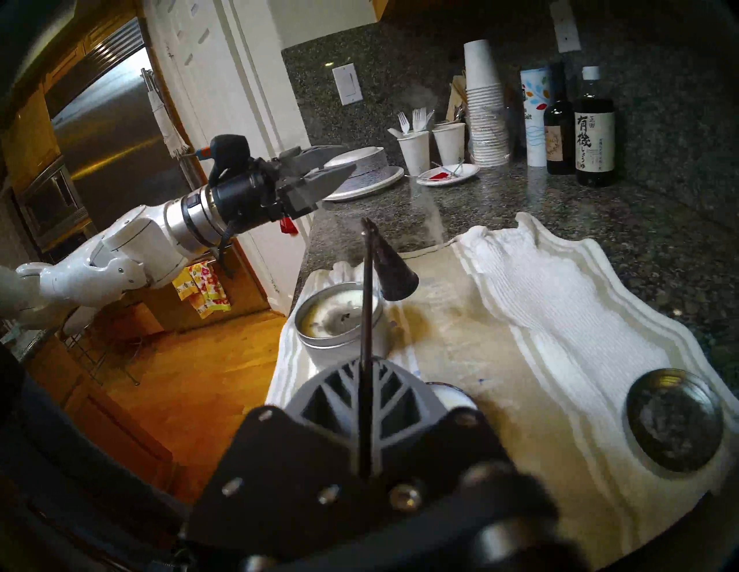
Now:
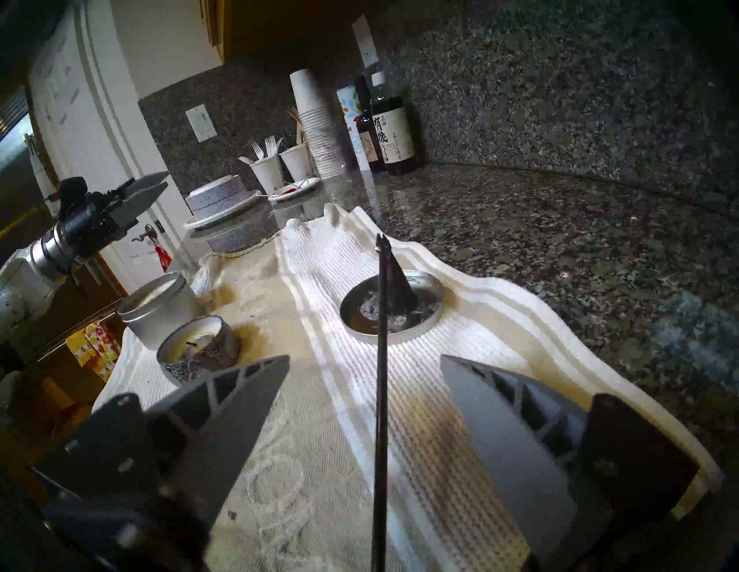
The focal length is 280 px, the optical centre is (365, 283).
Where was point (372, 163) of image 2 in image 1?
[553, 162]
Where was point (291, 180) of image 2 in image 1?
[439, 161]
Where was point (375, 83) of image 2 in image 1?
[587, 78]
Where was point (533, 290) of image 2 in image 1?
out of view
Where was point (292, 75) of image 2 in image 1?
[467, 46]
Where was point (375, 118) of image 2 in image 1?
[581, 116]
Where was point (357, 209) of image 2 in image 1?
[590, 242]
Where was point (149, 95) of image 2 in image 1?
[294, 46]
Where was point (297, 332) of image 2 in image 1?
[562, 435]
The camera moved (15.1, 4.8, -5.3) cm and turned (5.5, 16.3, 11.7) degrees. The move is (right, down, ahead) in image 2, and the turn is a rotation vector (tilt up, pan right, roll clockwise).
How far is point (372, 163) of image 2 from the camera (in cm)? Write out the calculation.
Same point in image 1: (553, 162)
Lens distortion: too large to triangulate
Estimated depth ≈ 67.9 cm
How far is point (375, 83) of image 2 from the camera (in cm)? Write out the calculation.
Same point in image 1: (587, 78)
Lens distortion: too large to triangulate
Estimated depth ≈ 52.1 cm
